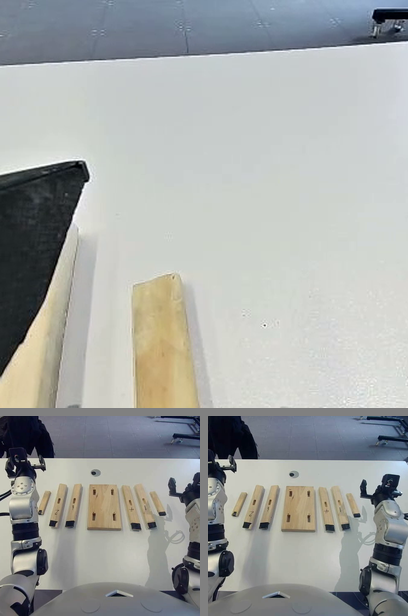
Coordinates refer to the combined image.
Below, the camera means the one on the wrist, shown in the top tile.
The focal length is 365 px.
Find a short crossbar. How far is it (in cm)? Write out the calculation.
Location: (166, 353)
Edges: (133, 351), (190, 348)
Span in the image = √((190 - 133)² + (351 - 348)²) = 57 px
True span ≈ 2.7 cm
Depth = focal length · true span / span in the image = 365 · 2.7 / 57 = 17.3 cm
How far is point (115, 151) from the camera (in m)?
0.292
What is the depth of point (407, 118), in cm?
33.8
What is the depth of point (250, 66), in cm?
40.3
